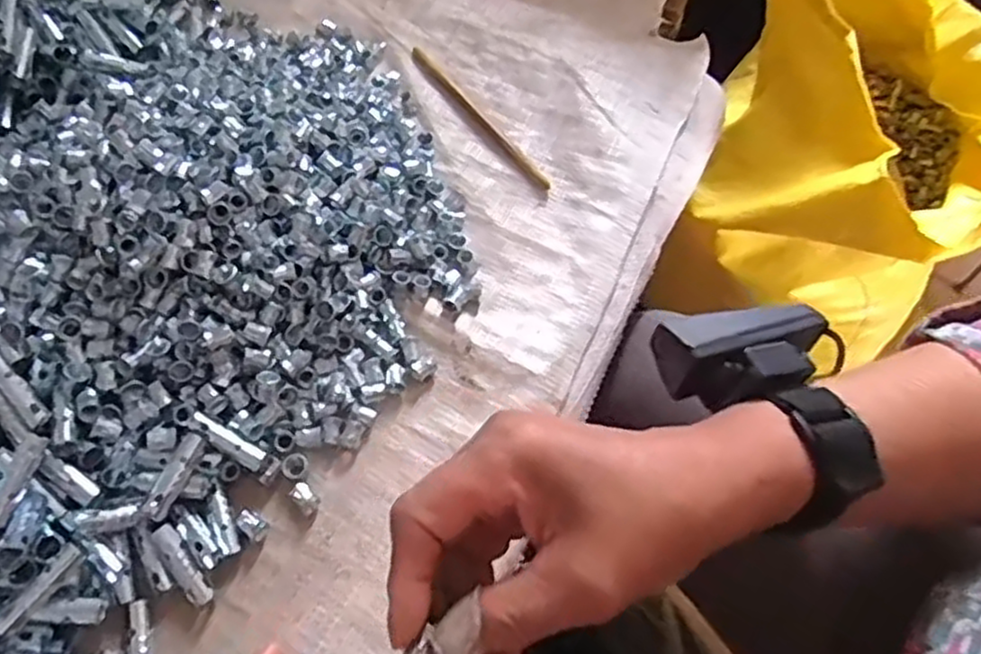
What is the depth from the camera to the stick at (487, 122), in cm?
49.2
